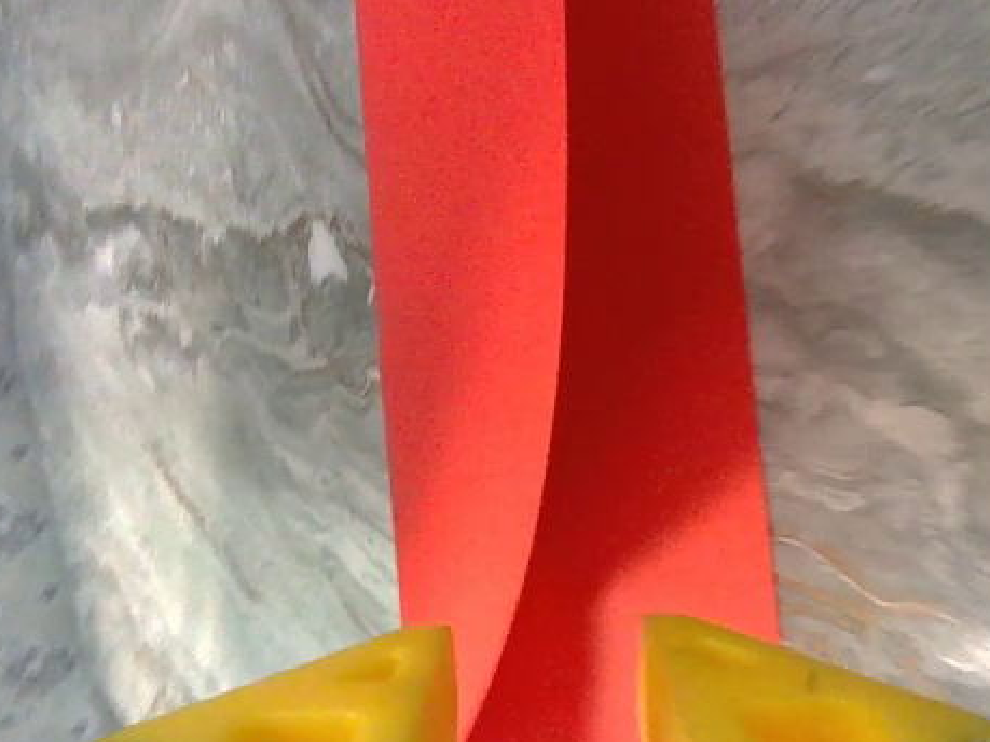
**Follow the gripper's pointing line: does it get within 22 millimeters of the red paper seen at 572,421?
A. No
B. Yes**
B. Yes

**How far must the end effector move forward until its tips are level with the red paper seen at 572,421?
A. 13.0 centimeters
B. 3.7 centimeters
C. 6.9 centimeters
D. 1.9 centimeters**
C. 6.9 centimeters

